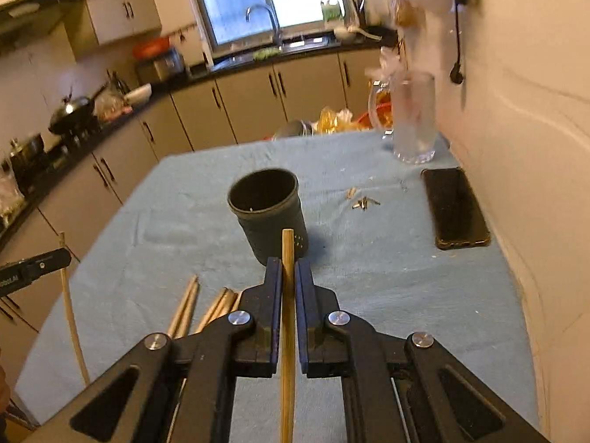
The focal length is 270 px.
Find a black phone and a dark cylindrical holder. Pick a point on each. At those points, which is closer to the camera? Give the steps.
Black phone: pixel (459, 224), depth ≈ 30.1 cm
Dark cylindrical holder: pixel (264, 200), depth ≈ 34.0 cm
Compare the depths: 30.1 < 34.0
Closer to the camera: black phone
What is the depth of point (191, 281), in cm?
33.9
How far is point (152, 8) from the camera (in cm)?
160.9
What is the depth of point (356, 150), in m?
0.514
